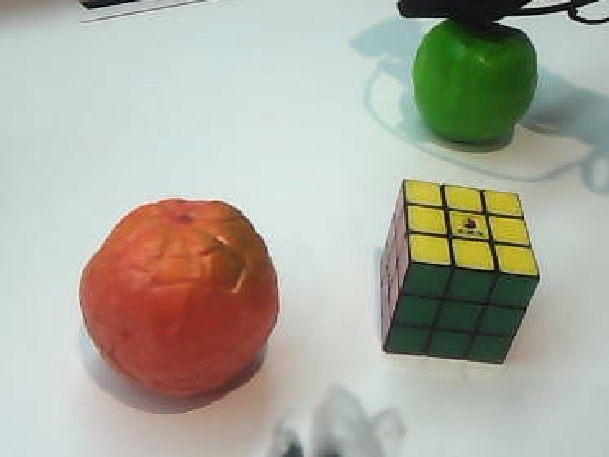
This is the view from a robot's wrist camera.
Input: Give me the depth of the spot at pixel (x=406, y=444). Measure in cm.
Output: It's about 30.7 cm away.
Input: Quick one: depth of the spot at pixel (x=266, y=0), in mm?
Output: It's roughly 594 mm from the lens.
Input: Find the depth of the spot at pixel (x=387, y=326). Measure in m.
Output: Roughly 0.334 m from the viewpoint.
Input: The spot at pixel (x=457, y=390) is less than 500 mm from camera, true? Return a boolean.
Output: True
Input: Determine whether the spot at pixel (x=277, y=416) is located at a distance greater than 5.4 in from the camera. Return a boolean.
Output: True
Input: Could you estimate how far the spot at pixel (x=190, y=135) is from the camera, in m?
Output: Estimated at 0.445 m.
